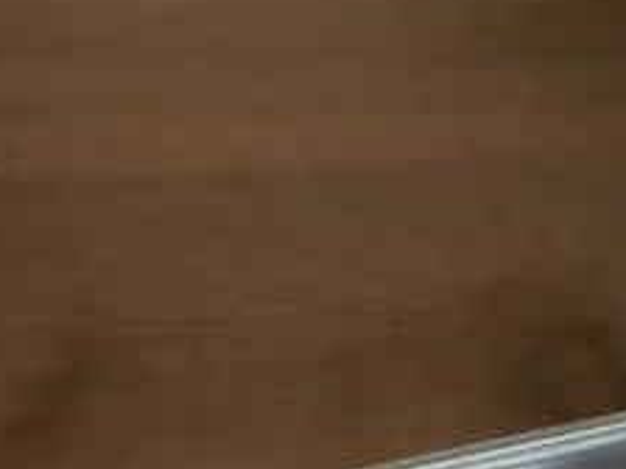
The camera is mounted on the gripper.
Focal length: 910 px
Q: What's the camera depth reading for pixel x=57, y=308? (Unit: cm)
A: 44.1 centimetres, roughly.
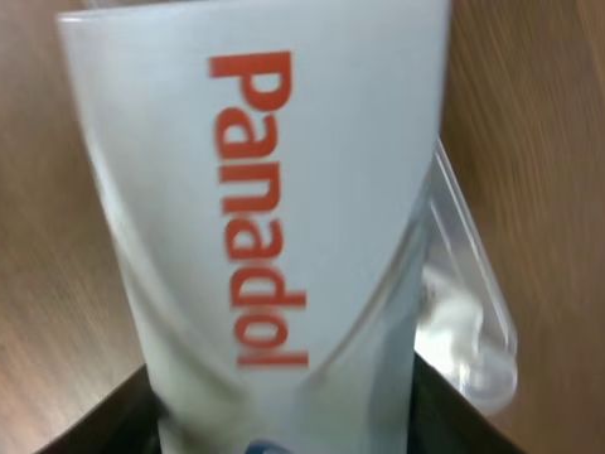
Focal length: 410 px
Q: What's the camera depth reading for pixel x=62, y=381? (Unit: cm)
A: 32.8 centimetres, roughly.
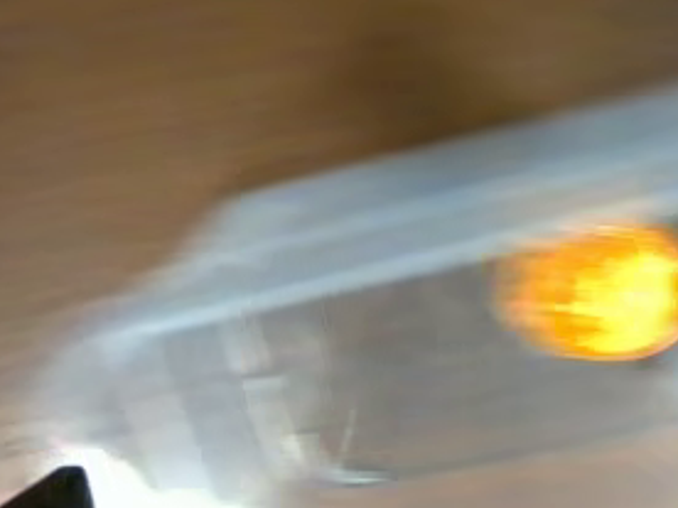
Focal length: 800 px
Q: What's the camera depth reading for pixel x=327, y=241? (Unit: cm)
A: 24.3 centimetres, roughly.
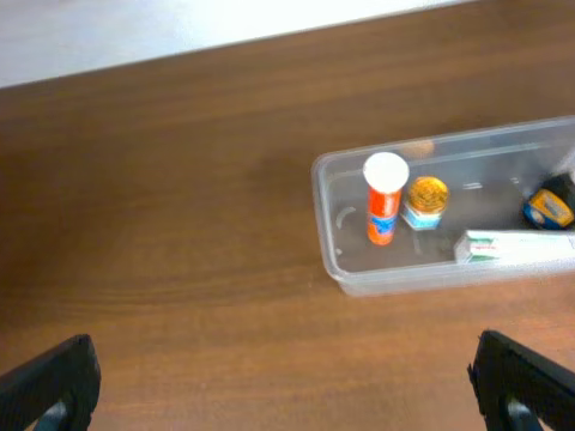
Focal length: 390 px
Q: What's the camera depth reading for pixel x=248, y=356? (Unit: cm)
A: 41.4 centimetres, roughly.
